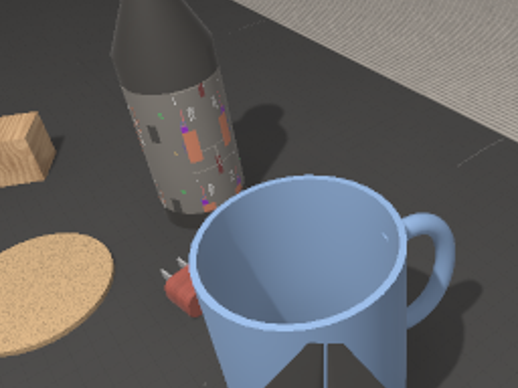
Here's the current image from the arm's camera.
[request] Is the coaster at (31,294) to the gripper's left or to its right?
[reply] It's left for the coaster at (31,294).
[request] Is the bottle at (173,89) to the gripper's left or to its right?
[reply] It's left for the bottle at (173,89).
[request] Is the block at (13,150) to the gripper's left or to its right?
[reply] It's left for the block at (13,150).
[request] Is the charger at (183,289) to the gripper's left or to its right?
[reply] It's left for the charger at (183,289).
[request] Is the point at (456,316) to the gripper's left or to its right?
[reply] It's right for the point at (456,316).
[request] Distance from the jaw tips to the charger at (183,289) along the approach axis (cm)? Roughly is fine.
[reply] 20 cm ahead.
